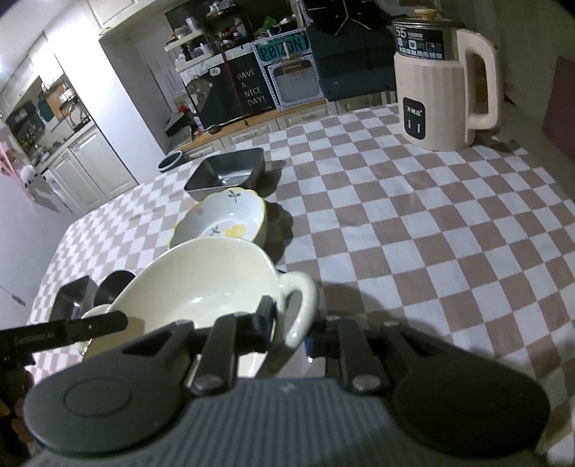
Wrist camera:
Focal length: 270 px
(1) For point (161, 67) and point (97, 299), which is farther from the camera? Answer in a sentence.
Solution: Point (161, 67), it's more distant.
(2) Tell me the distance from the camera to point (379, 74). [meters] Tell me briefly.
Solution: Depth: 1.45 m.
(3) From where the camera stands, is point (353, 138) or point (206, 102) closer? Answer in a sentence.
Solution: Point (353, 138) is closer to the camera.
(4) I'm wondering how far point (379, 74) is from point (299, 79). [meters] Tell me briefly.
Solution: Approximately 0.56 m.
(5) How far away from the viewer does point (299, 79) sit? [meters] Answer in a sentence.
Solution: Its depth is about 1.65 m.
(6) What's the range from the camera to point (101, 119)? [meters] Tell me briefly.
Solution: About 1.64 m.
